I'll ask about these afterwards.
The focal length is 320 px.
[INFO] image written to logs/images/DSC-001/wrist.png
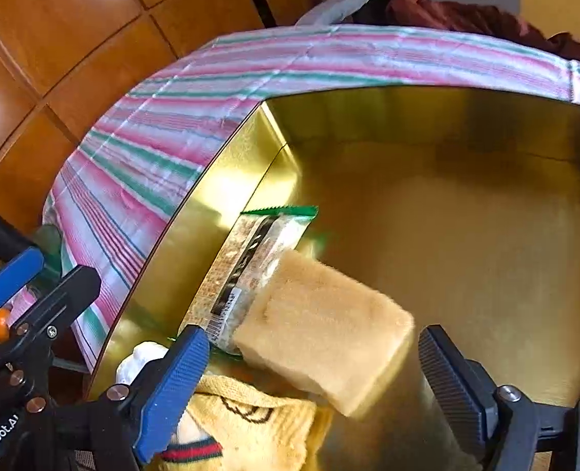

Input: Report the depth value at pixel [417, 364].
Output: 5.5 inches
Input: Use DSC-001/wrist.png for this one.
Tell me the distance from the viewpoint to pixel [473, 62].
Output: 10.1 inches
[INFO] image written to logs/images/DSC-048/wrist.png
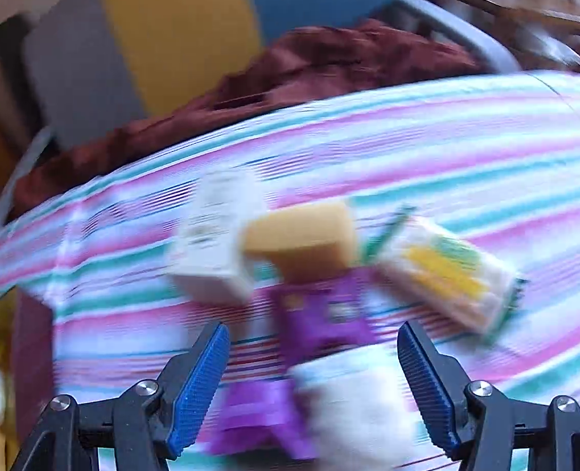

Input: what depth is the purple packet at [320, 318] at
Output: 7.0 inches
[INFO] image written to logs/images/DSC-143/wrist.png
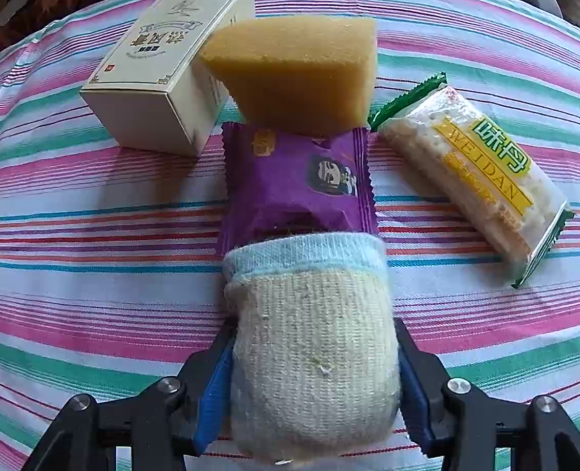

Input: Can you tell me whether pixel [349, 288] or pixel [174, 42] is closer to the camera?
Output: Pixel [349, 288]
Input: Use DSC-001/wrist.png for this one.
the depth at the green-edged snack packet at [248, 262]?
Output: 7.2 inches
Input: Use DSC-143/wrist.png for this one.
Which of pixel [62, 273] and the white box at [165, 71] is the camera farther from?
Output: Pixel [62, 273]
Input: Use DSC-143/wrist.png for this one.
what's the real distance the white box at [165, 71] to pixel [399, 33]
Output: 6.3 inches
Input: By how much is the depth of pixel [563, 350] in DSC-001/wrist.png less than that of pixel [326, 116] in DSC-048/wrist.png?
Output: 8.8 inches
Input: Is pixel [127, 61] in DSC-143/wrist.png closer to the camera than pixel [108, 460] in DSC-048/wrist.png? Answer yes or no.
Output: Yes
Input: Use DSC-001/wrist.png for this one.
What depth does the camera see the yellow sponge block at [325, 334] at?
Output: 5.2 inches
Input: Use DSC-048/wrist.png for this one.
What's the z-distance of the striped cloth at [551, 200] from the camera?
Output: 8.1 inches
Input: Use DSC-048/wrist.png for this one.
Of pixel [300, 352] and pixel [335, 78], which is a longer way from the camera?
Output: Pixel [335, 78]
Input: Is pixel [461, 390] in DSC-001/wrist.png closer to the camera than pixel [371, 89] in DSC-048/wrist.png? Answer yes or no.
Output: Yes
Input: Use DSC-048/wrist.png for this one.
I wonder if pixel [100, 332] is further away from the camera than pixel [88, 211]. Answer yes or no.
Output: No
